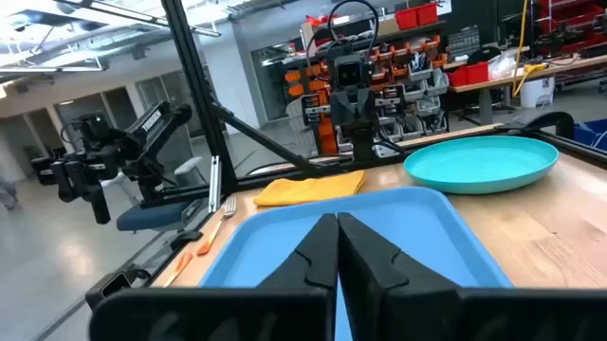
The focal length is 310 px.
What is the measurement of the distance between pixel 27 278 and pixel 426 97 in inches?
130.67

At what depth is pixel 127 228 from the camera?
2015mm

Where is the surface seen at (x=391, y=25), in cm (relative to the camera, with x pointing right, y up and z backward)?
(59.9, 102.1, -211.6)

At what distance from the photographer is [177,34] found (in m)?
0.69

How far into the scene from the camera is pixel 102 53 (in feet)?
14.65

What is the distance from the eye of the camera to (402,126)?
2302 millimetres

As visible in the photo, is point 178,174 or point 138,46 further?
point 138,46

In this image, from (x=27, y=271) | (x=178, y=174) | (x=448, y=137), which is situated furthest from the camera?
(x=27, y=271)

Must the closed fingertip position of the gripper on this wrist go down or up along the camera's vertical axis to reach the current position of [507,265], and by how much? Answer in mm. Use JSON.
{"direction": "down", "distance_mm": 85}

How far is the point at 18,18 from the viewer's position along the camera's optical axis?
11.140 ft

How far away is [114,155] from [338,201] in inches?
20.68

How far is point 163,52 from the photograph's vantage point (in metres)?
4.66

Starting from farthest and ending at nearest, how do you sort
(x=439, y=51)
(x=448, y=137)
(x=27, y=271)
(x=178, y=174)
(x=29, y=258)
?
(x=29, y=258)
(x=27, y=271)
(x=439, y=51)
(x=178, y=174)
(x=448, y=137)

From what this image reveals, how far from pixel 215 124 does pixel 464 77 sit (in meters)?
1.98

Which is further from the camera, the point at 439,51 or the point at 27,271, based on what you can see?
the point at 27,271

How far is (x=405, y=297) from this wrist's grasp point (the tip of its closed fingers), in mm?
57

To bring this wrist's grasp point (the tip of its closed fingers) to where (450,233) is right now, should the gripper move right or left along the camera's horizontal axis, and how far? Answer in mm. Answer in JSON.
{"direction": "right", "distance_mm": 183}

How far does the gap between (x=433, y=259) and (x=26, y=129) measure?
574.8cm

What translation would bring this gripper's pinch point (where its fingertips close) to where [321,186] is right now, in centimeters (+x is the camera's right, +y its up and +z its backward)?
(2.7, -1.2, -56.5)

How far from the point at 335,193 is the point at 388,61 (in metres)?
1.85

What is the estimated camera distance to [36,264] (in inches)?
102.57

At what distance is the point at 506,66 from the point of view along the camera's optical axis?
6.698ft

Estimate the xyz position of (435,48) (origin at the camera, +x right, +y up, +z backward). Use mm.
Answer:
(897, 846, -2090)

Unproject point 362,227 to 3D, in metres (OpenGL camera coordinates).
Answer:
(0.017, -0.017, -0.091)

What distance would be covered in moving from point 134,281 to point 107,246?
2665mm

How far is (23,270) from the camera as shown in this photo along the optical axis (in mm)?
2559
